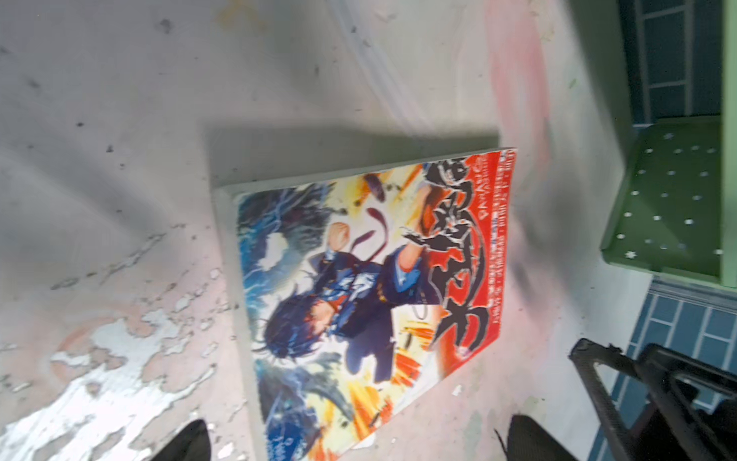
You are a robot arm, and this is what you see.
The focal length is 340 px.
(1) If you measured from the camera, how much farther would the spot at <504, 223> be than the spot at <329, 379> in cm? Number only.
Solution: 8.7
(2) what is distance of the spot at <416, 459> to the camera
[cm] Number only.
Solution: 26.4
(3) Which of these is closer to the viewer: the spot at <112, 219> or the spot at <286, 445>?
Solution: spot at <112, 219>
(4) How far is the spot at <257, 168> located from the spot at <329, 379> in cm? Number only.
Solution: 10.2
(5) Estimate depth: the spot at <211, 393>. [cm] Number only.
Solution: 14.6
